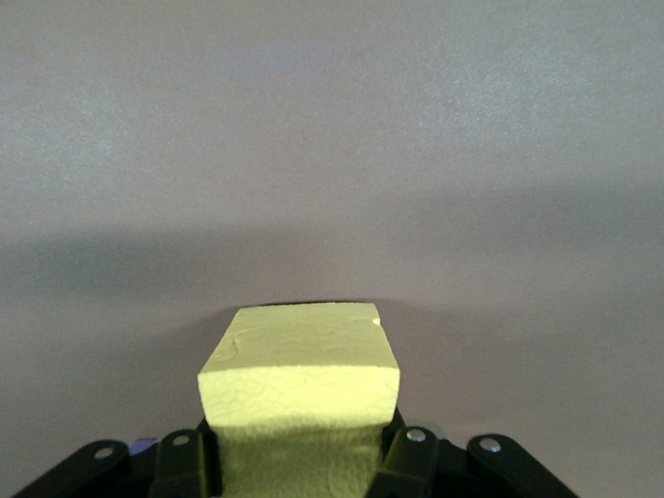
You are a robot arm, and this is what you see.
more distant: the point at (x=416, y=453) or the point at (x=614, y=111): the point at (x=614, y=111)
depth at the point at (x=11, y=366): 19.0 centimeters
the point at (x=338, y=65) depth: 16.8 centimeters
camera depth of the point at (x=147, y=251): 18.1 centimeters
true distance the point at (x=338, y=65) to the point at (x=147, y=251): 11.7 centimeters
